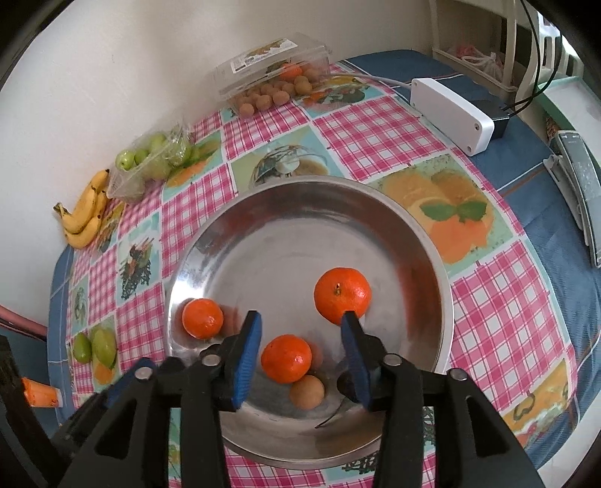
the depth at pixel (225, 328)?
19.9 centimeters
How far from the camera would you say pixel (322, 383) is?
15.9 centimeters
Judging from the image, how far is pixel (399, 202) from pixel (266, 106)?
26.4 centimeters
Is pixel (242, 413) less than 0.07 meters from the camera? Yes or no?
no
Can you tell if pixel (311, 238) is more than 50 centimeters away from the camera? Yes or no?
no
